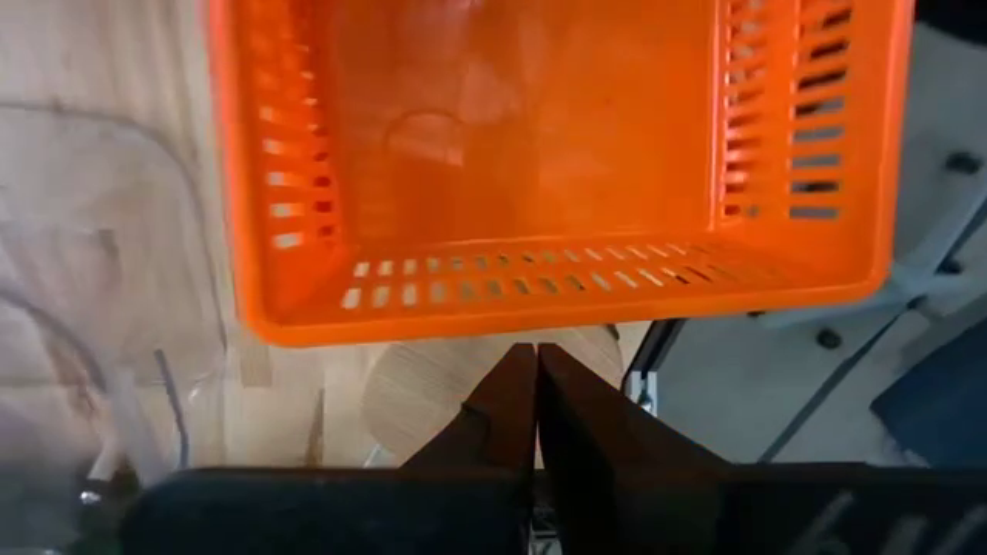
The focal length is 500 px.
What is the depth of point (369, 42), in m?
0.19
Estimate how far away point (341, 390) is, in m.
0.30
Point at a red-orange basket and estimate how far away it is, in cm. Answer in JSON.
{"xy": [540, 154], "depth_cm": 21.0}
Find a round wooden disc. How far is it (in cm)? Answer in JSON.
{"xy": [449, 387], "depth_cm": 26.8}
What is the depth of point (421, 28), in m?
0.18
